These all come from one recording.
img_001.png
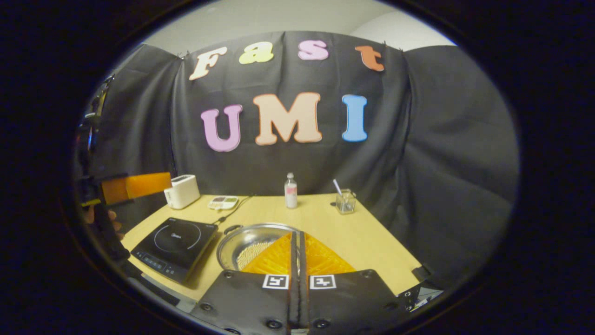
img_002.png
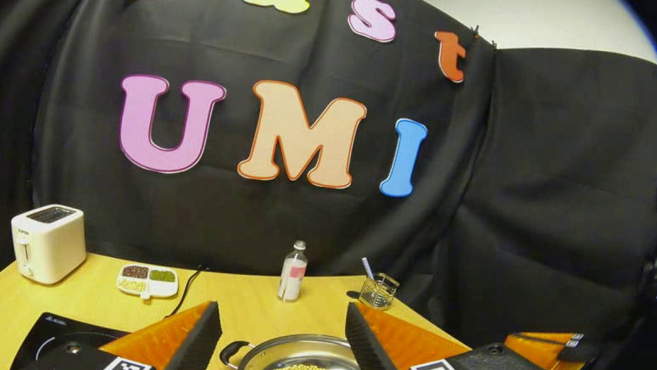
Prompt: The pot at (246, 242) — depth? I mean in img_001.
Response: I'd estimate 42 cm.

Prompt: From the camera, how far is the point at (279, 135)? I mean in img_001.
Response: It's 79 cm away.

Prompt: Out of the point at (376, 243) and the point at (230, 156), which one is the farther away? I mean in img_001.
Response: That's the point at (230, 156).

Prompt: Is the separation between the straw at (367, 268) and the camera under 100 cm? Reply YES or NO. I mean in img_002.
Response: YES

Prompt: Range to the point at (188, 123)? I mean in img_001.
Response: Depth: 73 cm.

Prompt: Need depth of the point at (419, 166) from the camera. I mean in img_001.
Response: Depth: 64 cm.

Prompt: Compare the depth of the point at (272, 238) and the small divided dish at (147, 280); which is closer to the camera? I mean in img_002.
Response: The small divided dish at (147, 280).

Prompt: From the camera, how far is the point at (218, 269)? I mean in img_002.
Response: Looks like 71 cm.

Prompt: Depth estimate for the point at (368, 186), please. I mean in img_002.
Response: Depth: 79 cm.

